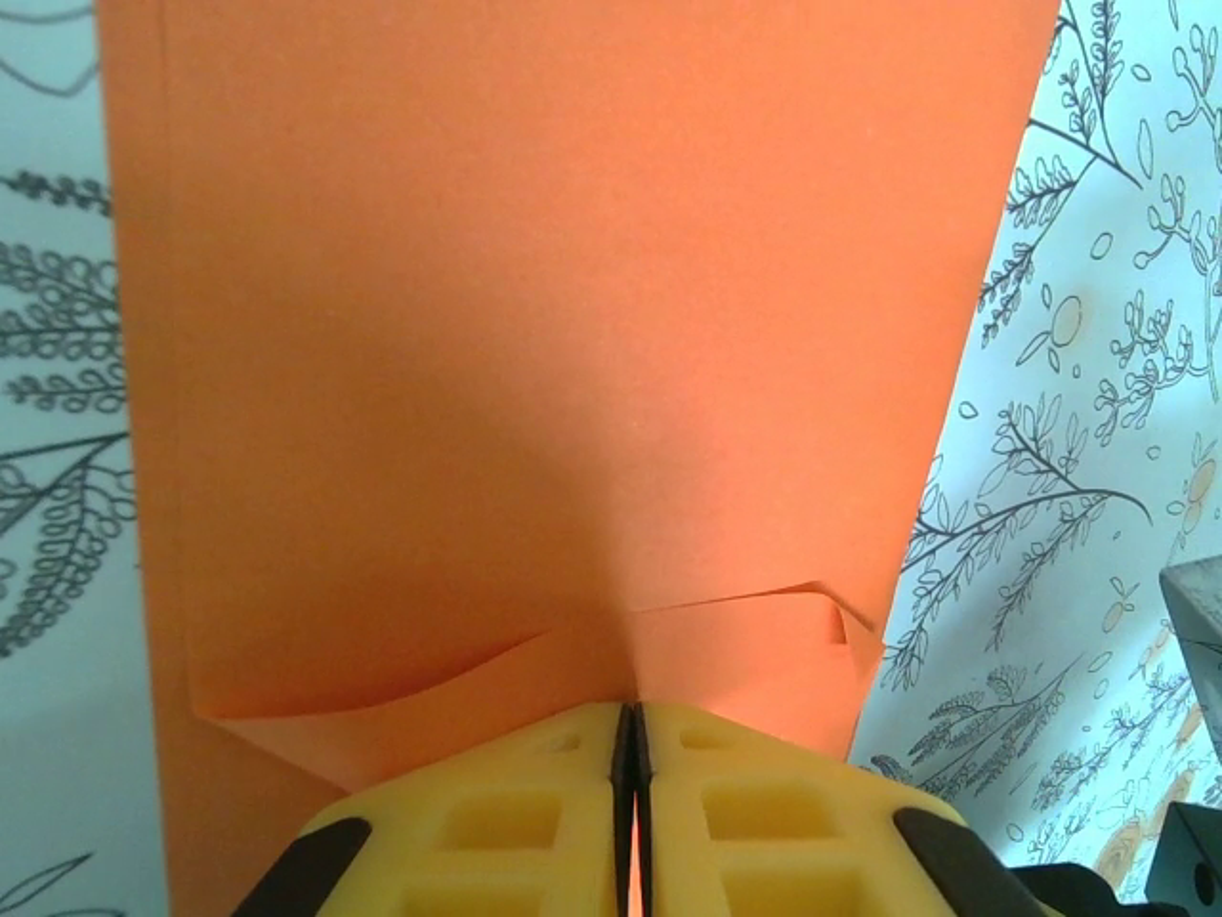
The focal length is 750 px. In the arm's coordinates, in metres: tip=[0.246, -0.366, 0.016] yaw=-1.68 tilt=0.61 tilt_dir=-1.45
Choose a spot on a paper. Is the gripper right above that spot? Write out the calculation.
Paper: pixel (554, 344)
Where the gripper would land: (625, 726)
Error right in the picture ≈ -0.009 m
Error up in the picture ≈ 0.050 m
Picture right, in the arm's axes = (cos(yaw), sin(yaw)) = (cos(-1.68), sin(-1.68)) = (-0.109, -0.994)
Picture up, in the arm's axes = (-sin(yaw), cos(yaw)) = (0.994, -0.109)
Move = error right × picture right + error up × picture up = -0.009 × (-0.109, -0.994) + 0.050 × (0.994, -0.109) = (0.051, 0.003) m
New position = tip + move = (0.246, -0.366) + (0.051, 0.003) = (0.297, -0.363) m
Length of the move = √(0.051² + 0.003²) = 0.051 m
Lined up (within 0.02 m)? 0.051 ≥ 0.02, so no
